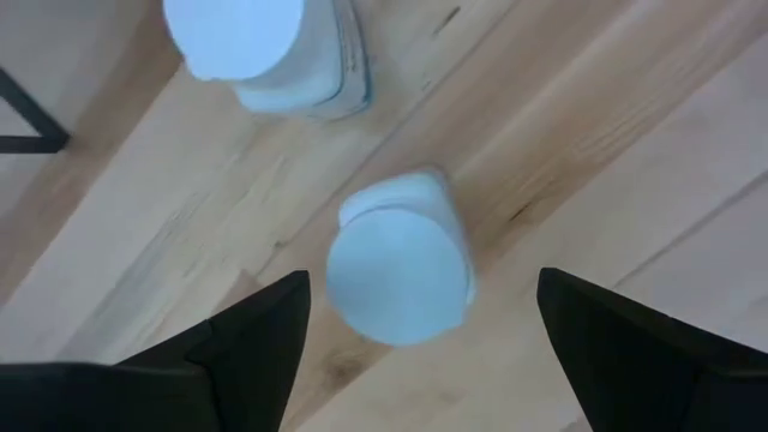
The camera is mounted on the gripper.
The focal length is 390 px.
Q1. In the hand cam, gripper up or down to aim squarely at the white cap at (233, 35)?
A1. up

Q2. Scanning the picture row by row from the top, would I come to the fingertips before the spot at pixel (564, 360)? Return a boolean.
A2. true

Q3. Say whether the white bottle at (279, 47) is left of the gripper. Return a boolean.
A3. true

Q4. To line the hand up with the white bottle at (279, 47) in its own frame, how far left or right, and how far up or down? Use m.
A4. left 0.038 metres, up 0.063 metres

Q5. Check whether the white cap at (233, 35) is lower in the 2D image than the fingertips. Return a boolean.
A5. false

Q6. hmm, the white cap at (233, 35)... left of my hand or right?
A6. left

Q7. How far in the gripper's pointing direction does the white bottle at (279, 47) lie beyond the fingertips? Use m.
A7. roughly 0.012 metres

